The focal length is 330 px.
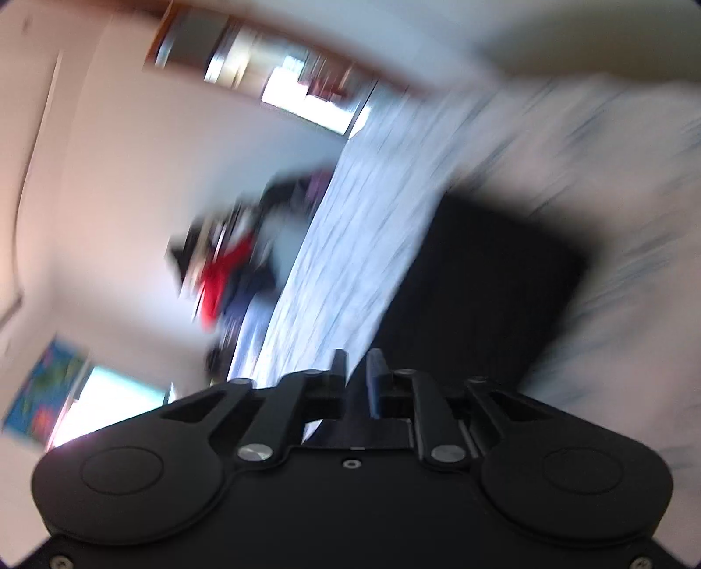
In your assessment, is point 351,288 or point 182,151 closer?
point 351,288

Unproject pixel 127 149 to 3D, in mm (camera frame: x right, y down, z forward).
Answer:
(-1857, -1112, 2020)

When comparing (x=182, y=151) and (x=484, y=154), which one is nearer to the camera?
(x=484, y=154)

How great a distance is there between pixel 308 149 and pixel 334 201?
2068 millimetres

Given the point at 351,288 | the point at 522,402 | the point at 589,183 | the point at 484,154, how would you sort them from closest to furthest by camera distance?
the point at 522,402, the point at 589,183, the point at 484,154, the point at 351,288

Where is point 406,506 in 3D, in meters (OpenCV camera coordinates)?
(0.009, 0.037, 0.044)

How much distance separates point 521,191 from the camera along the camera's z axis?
0.16 meters

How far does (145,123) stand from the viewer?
6.447 ft

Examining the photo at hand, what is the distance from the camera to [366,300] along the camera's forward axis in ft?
1.04

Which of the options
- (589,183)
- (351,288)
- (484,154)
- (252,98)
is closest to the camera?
(589,183)

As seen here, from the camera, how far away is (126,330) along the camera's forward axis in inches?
109.33

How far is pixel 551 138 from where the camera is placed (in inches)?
5.66

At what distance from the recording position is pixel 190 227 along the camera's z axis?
242.4 cm

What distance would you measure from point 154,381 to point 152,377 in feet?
0.17

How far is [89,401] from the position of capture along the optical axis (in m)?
2.10

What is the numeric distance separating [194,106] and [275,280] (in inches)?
60.23

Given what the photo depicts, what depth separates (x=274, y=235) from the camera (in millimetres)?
2161

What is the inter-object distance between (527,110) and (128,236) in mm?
3054

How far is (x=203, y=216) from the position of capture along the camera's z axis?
2.45m

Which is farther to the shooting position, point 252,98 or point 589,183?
point 252,98

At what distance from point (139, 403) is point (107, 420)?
0.40m

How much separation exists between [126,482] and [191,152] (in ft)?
8.87

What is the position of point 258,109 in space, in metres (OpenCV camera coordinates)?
(-0.735, -1.348, 2.159)
